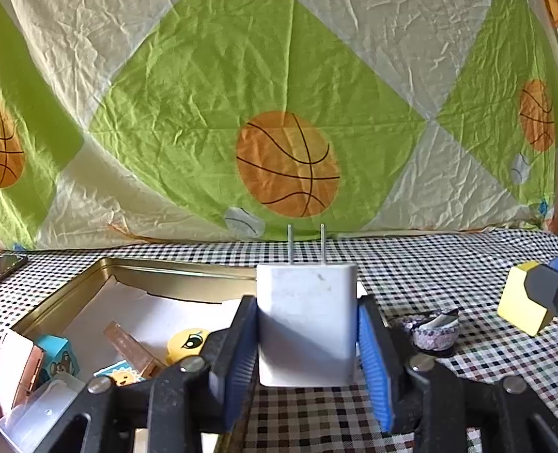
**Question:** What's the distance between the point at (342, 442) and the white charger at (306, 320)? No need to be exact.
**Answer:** 12 cm

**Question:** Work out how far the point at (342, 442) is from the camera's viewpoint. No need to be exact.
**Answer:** 16 cm

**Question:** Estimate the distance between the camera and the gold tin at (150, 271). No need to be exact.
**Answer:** 33 cm

